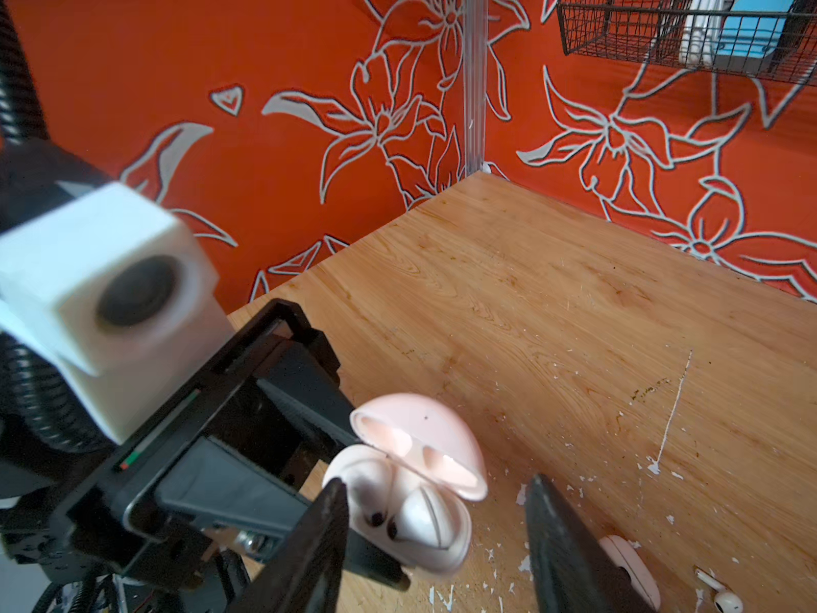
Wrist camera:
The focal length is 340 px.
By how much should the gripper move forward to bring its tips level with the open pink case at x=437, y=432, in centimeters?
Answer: 1.5
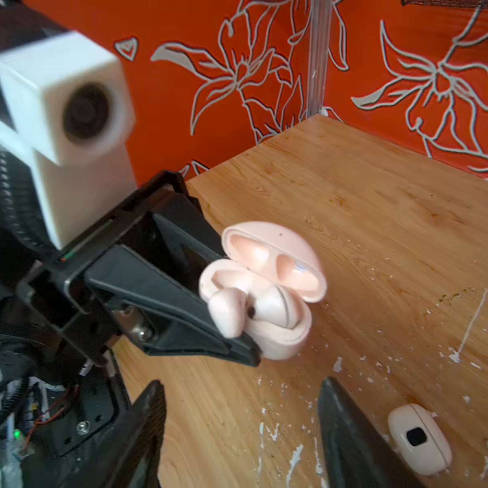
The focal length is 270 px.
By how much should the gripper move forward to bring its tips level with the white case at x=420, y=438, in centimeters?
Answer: 9.7
